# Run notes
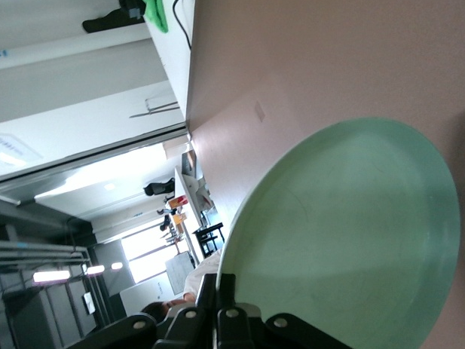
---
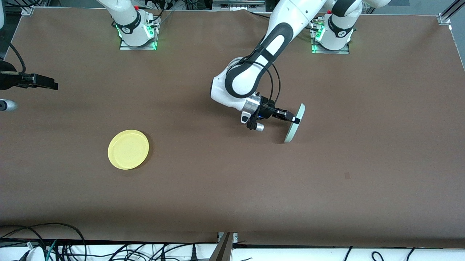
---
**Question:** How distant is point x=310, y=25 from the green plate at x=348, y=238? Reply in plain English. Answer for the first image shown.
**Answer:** The distance of the green plate at x=348, y=238 from point x=310, y=25 is about 211 mm.

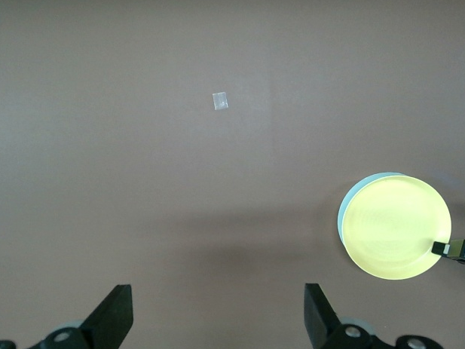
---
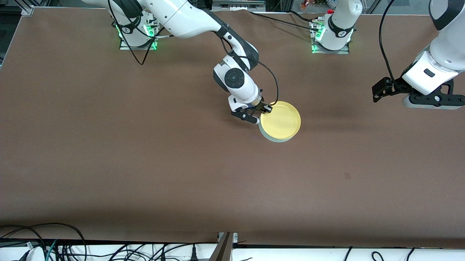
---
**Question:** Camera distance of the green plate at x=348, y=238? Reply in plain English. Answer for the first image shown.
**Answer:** The image puts the green plate at x=348, y=238 at a depth of 181 mm.

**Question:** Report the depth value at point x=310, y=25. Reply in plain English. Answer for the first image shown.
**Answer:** From where the picture was taken, point x=310, y=25 is about 283 mm away.

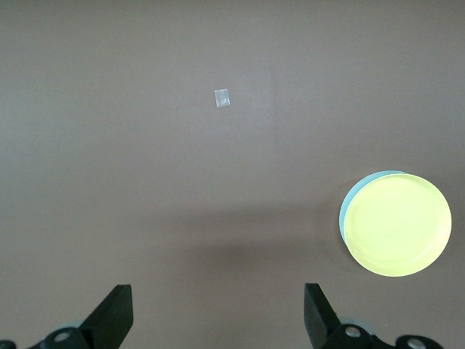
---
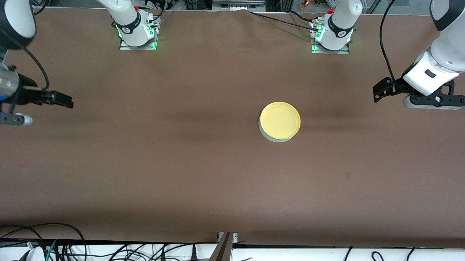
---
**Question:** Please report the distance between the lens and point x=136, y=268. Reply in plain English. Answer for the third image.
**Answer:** The camera is separated from point x=136, y=268 by 571 mm.

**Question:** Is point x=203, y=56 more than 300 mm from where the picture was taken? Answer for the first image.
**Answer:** yes

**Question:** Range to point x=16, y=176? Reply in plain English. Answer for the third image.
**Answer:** The z-distance from the camera to point x=16, y=176 is 567 mm.

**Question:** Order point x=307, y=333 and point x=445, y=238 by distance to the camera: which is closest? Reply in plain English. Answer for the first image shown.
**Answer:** Weighing point x=307, y=333 against point x=445, y=238 for camera distance, the nearer is point x=307, y=333.

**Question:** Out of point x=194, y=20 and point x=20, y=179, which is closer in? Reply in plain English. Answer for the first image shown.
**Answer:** Between point x=20, y=179 and point x=194, y=20, the nearer to the camera turns out to be point x=194, y=20.

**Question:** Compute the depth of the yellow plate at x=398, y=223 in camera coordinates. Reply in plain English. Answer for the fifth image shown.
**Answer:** The distance between the lens and the yellow plate at x=398, y=223 is 513 mm.

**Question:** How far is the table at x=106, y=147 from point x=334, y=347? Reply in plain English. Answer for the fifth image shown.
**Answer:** The Euclidean distance from the table at x=106, y=147 to point x=334, y=347 measures 540 mm.

